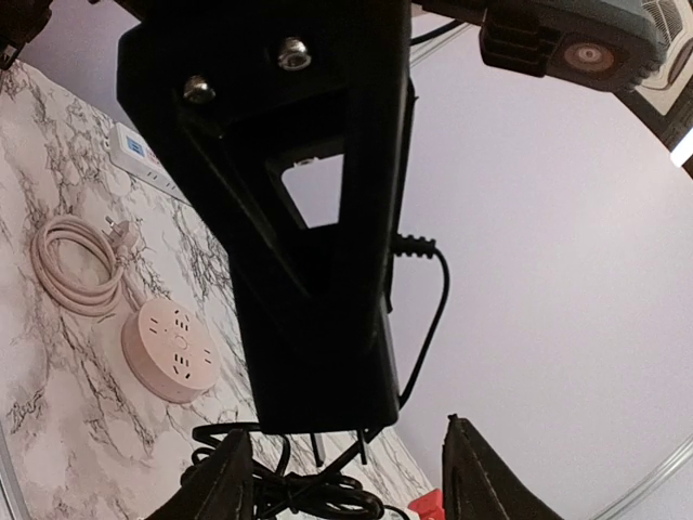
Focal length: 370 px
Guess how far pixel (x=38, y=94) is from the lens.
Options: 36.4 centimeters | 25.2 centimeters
36.4 centimeters
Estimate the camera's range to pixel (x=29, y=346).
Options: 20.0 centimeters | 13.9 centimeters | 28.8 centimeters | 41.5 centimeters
20.0 centimeters
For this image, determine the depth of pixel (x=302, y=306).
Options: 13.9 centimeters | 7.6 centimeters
7.6 centimeters
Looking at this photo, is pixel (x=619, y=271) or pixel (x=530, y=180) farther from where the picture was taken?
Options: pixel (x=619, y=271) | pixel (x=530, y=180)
pixel (x=530, y=180)
